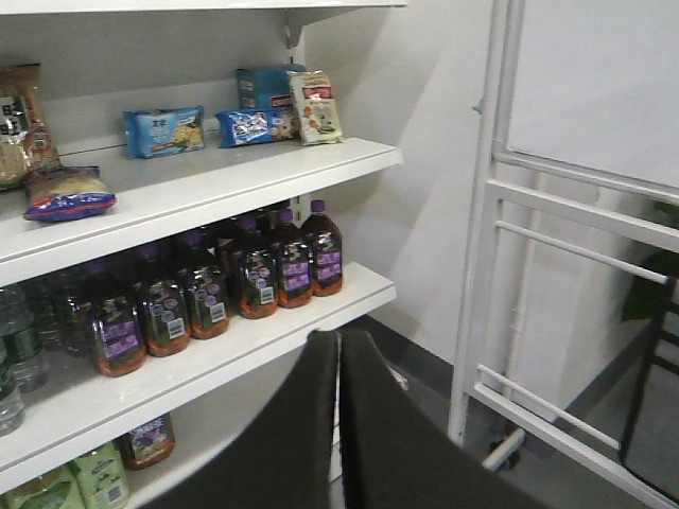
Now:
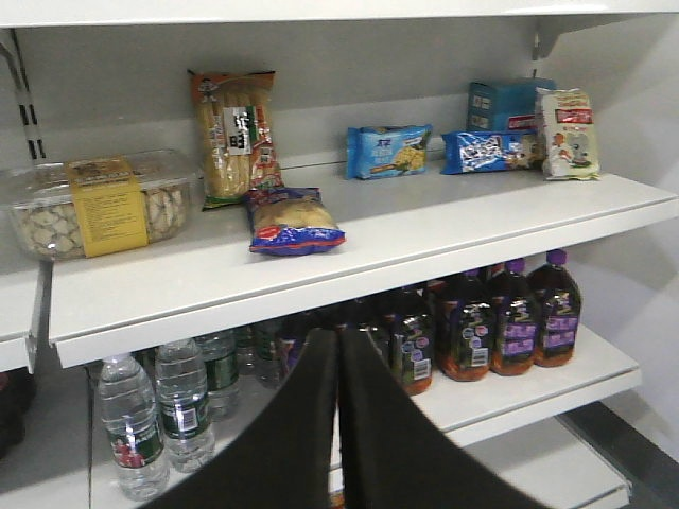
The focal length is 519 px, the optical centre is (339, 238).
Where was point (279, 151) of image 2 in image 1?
[56, 137]
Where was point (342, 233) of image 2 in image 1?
[112, 195]
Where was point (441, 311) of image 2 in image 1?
[232, 264]
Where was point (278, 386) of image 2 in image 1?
[87, 353]
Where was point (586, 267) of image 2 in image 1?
[362, 220]
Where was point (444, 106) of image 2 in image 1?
[217, 90]
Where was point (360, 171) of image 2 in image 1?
[141, 150]
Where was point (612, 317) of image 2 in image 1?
[386, 257]
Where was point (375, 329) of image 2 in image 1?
[167, 282]
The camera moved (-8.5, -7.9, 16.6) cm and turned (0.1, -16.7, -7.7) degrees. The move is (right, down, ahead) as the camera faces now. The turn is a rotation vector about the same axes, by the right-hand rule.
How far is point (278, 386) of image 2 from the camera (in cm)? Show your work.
Match in image 1: (87, 353)
Lens distortion: small
Corrected for the turn = (87, 353) rotated by (-0.1, 16.7, 7.7) degrees = (243, 321)
Disparity in y = 321 − 386 = -65 px
Pixels from centre = 321 − 238 = 83 px
Depth = (focal length × move down − pixels from centre × move ahead) ÷ disparity = (519 × (-7.9) − 83 × 16.6) ÷ (-65) = (-4100.1 − 1377.8) ÷ (-65) = -5477.9 ÷ (-65) = 84.3 cm
